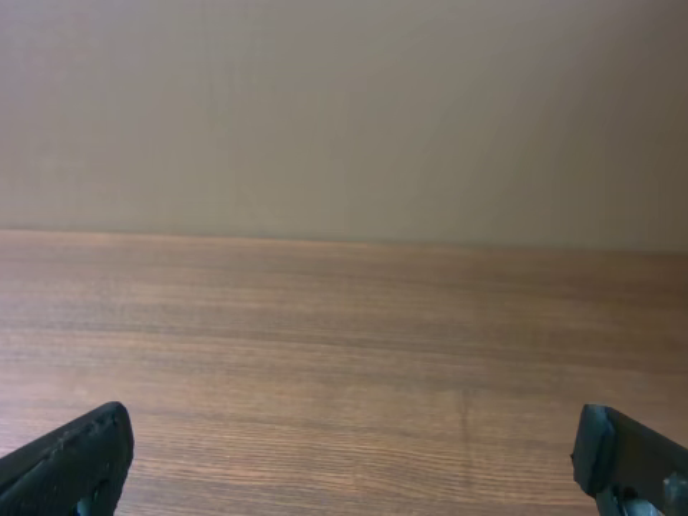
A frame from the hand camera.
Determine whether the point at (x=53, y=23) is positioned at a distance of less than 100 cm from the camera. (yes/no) yes
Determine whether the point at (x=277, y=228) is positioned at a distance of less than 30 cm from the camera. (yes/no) no
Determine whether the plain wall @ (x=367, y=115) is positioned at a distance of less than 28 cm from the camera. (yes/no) no
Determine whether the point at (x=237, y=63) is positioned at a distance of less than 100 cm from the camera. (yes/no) yes
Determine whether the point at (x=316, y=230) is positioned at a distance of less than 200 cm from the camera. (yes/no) yes
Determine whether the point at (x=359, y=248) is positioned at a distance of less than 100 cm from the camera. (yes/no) yes
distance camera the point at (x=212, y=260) approx. 58.7 cm
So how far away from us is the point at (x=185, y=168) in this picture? approx. 61.9 cm
